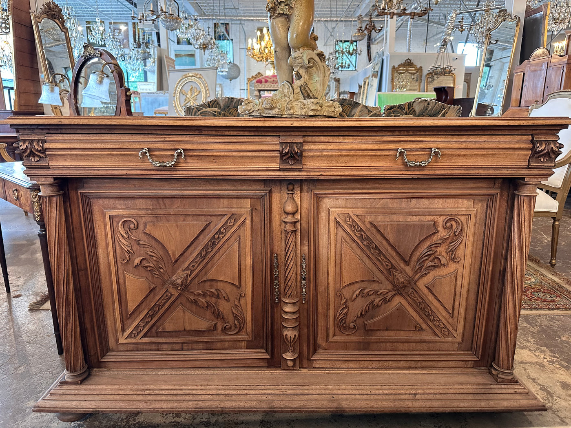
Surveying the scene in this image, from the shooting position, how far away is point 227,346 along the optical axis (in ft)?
4.74

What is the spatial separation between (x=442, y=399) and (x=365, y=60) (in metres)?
14.0

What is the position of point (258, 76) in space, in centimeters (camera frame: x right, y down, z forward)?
(-74, -376, 970)

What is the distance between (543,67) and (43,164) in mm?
6477

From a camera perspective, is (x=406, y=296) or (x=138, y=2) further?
(x=138, y=2)

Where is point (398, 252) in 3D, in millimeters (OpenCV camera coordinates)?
(430, 147, 1349)

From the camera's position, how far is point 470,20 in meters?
11.3

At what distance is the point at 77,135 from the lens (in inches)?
46.4

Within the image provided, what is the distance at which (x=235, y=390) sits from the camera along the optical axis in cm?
134

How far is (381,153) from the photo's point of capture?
3.94ft

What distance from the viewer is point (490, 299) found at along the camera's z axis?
1.38 meters

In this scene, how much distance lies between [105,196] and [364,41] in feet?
48.9

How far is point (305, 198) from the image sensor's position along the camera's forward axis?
1.29m

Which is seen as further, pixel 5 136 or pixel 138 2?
pixel 138 2

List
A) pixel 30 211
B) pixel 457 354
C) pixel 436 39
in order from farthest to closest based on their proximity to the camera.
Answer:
pixel 436 39, pixel 30 211, pixel 457 354

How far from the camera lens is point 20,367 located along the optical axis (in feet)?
5.65

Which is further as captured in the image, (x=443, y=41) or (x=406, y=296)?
(x=443, y=41)

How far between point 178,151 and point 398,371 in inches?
47.0

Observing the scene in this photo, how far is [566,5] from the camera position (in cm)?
486

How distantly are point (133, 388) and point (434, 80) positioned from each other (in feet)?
25.8

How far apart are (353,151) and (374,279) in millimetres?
507

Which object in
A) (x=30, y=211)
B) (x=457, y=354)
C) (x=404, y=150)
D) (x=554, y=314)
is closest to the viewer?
(x=404, y=150)

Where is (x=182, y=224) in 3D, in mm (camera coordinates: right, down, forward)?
(-381, 40, 1317)
